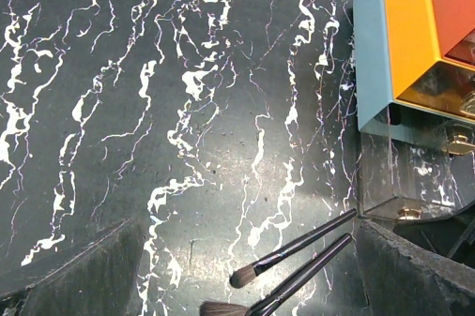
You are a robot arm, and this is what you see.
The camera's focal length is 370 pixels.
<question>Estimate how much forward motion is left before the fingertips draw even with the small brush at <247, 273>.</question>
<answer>3.3 inches</answer>
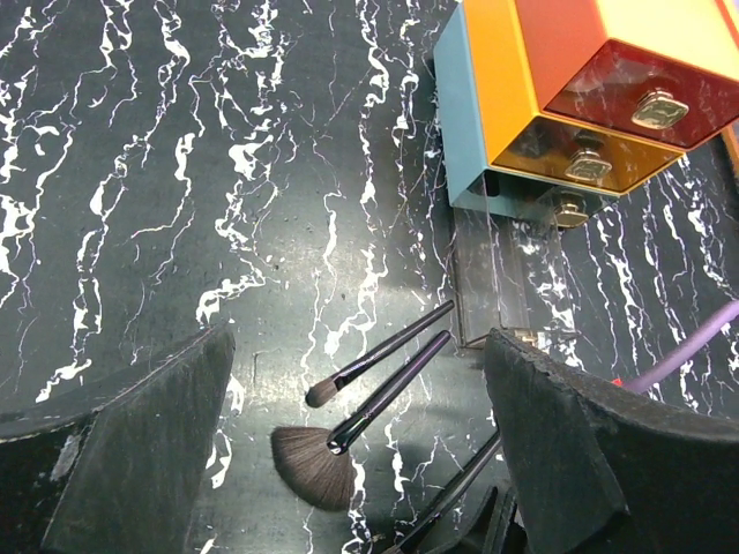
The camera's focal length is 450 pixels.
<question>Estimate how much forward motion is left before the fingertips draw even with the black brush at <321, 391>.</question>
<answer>3.3 inches</answer>
